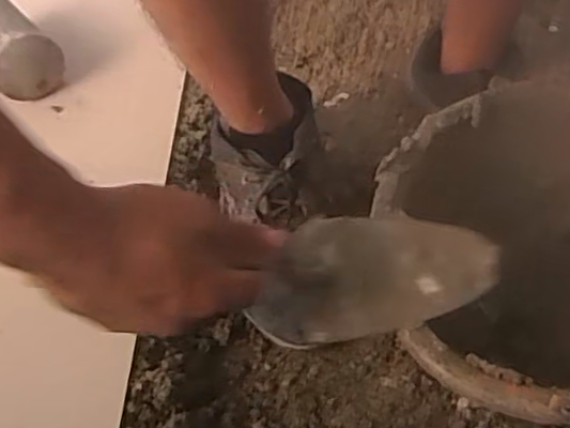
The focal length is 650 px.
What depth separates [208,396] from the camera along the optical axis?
0.534 m

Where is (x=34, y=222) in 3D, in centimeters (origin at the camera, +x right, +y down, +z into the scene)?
(-10.9, 0.4, 32.4)

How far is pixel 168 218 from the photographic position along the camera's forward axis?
358 millimetres

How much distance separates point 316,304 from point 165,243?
0.444ft

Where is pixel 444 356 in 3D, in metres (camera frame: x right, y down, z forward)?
(0.104, 0.093, 0.406)

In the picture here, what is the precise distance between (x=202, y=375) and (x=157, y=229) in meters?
0.227

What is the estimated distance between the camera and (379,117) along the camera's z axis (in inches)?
27.38

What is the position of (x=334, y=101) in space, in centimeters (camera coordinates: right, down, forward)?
(5.8, -12.3, 71.8)

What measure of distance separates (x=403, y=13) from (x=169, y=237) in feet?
1.768

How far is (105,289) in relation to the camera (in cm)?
35.7

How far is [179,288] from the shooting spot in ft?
1.163

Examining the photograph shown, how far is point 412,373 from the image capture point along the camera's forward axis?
0.530 meters

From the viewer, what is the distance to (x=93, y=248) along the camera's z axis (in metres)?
0.338

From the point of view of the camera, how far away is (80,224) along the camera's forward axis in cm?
33.4

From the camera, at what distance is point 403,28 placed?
766 mm

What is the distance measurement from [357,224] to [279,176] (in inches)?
4.09

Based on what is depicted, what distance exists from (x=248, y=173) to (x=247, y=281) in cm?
17.5
